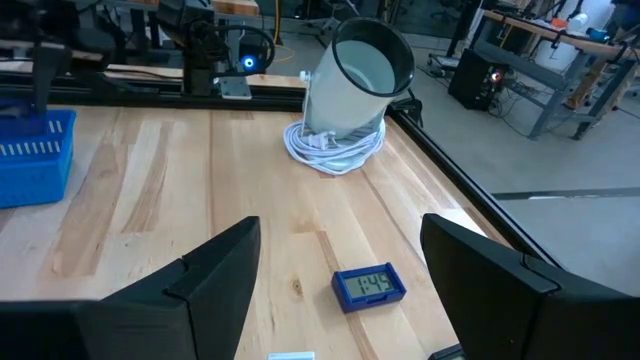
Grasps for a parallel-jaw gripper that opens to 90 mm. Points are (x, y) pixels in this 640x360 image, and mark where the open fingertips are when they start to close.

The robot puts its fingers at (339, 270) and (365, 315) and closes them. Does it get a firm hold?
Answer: Yes

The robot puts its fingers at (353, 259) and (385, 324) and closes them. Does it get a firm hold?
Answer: Yes

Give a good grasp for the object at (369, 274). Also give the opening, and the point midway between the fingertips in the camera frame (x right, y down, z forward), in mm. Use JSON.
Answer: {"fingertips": [[355, 266], [379, 316]], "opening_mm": 56, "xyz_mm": [46, 106, 310]}

